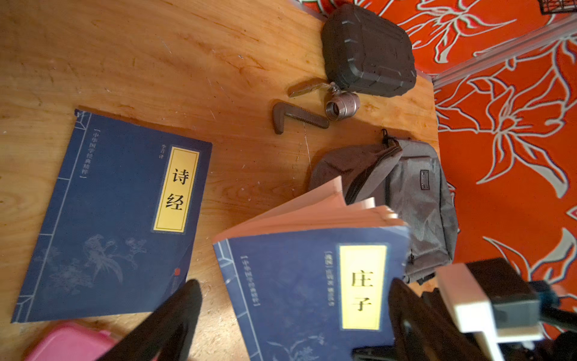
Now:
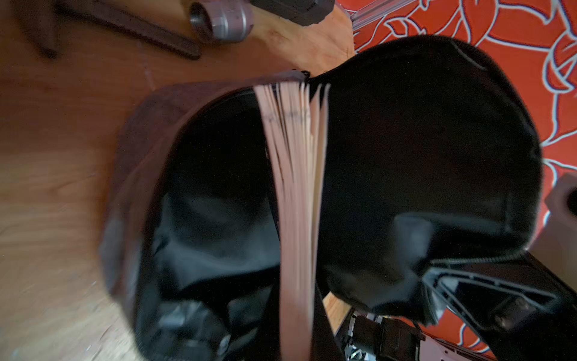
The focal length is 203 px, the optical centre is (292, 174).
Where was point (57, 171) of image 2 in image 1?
[274, 181]
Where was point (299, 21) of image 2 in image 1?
[387, 95]
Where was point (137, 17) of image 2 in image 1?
[306, 112]
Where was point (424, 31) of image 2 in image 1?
[511, 87]
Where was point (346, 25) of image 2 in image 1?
[427, 87]
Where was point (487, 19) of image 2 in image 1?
out of view
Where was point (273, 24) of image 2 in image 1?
[368, 100]
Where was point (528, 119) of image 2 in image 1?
moved
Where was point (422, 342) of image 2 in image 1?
out of view
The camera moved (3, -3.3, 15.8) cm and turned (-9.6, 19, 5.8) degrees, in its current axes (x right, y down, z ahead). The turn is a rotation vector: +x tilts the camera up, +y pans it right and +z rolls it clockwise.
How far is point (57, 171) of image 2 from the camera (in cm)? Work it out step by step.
Match in image 1: (274, 181)
Lens distortion: small
Corrected for the turn = (274, 181) rotated by (9.6, -19, -5.8) degrees = (200, 151)
Parallax in x = 200 − 57 = 143 px
Pixels from centre = 200 − 292 = -92 px
Depth = (focal length × move right − pixels from centre × move ahead) ÷ parallax = (203 × 3 − (-92) × 15.8) ÷ 143 = (609 − (-1453.6)) ÷ 143 = 2062.6 ÷ 143 = 14.4 cm
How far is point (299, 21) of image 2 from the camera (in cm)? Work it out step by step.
Match in image 1: (387, 95)
Lens distortion: small, but non-square pixels can throw off triangulation
Depth by eye ≈ 35.7 cm
